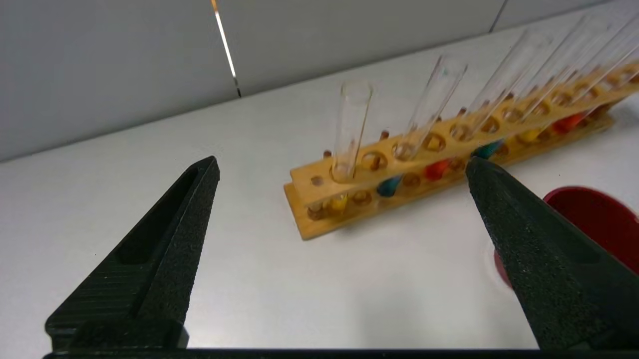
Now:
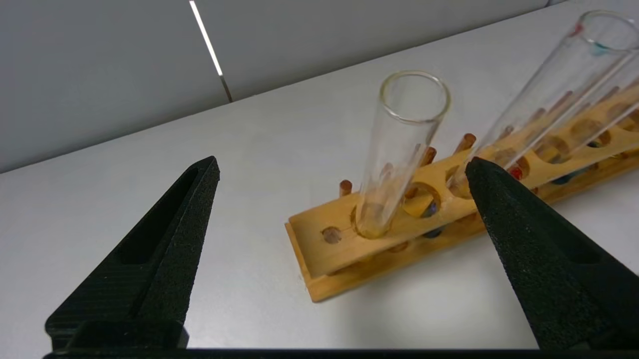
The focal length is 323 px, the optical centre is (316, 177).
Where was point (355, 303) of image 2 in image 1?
[334, 241]
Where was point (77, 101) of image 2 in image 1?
[124, 92]
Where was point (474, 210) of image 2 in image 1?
[409, 168]
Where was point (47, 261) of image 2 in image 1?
[103, 212]
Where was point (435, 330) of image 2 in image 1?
[388, 258]
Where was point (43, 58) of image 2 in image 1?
[107, 59]
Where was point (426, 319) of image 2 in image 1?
[382, 251]
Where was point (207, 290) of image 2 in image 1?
[226, 232]
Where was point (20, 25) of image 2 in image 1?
[97, 36]
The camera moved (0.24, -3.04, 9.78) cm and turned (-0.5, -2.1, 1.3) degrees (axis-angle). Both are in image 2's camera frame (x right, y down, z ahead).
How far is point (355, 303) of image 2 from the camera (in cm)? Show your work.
Same point in image 1: (334, 241)
Lens distortion: small
With the camera's turn undone = (334, 241) rotated by (0.5, 2.1, -1.3) degrees = (347, 238)
Parallax in y = 238 - 303 = -65 px
Pixels from centre = 238 - 177 = 61 px
Depth = (focal length * move down - pixels from centre * move ahead) / parallax = (323 * (-3.04) - 61 * 9.78) / (-65) = (-981.92 - 596.58) / (-65) = -1578.5 / (-65) = 24.3 cm
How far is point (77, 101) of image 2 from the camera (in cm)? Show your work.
Same point in image 1: (124, 92)
Lens distortion: small
With the camera's turn undone = (124, 92) rotated by (0.5, 2.1, -1.3) degrees = (137, 95)
Parallax in x = 137 - 77 = 60 px
Pixels from centre = 137 - 316 = -179 px
Depth = (focal length * move right - pixels from centre * move ahead) / parallax = (323 * 0.24 - (-179) * 9.78) / 60 = (77.52 - (-1750.62)) / 60 = 1828.14 / 60 = 30.5 cm
